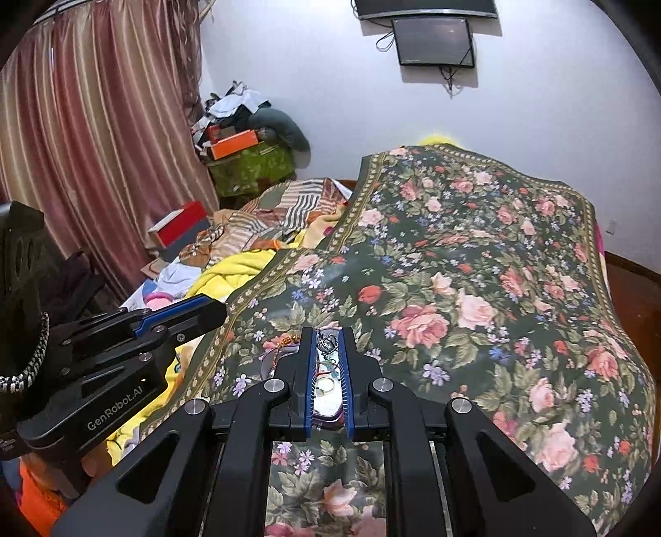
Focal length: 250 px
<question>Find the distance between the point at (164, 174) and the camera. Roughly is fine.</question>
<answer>Estimated at 140 cm.</answer>
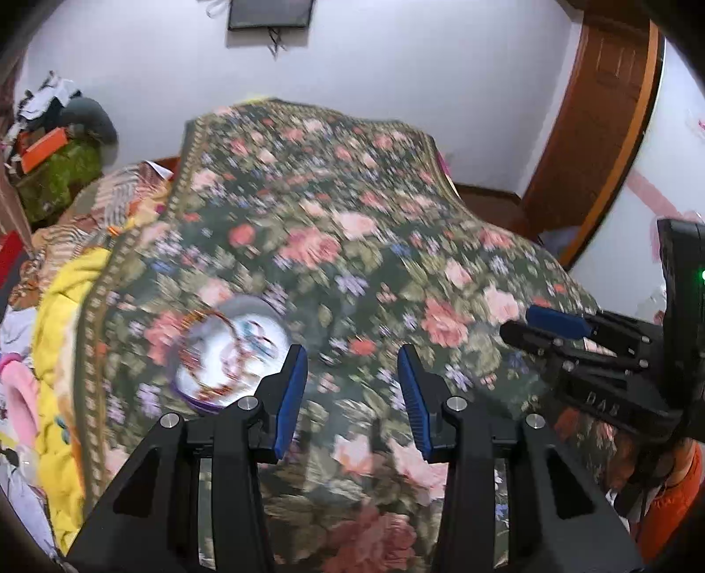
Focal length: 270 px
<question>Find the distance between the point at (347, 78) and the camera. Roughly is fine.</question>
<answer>Estimated at 115 cm.</answer>
